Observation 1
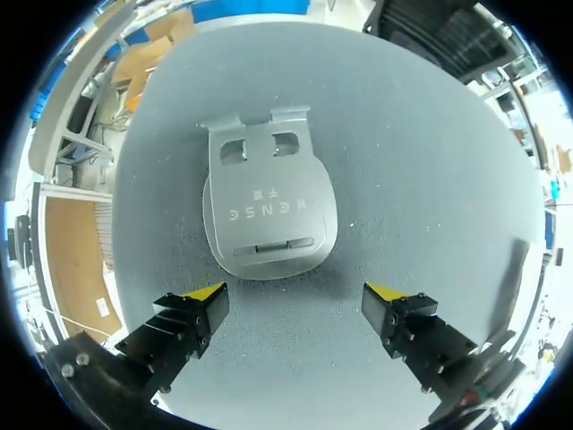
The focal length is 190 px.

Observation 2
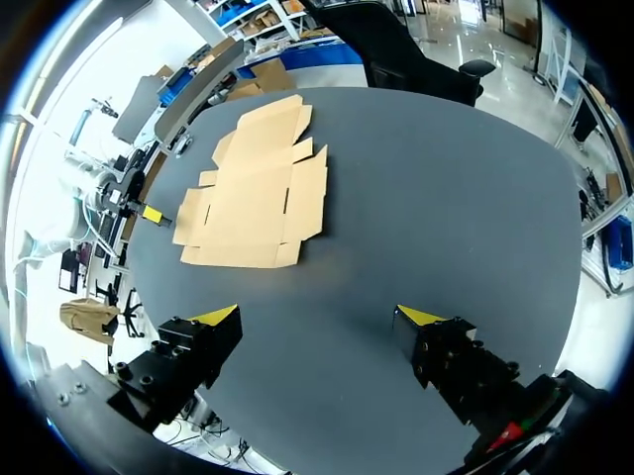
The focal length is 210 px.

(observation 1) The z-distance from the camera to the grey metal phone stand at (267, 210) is 3.8 in.
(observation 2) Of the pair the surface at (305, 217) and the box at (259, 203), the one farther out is the box at (259, 203).
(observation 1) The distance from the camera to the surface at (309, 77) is 4.7 in.
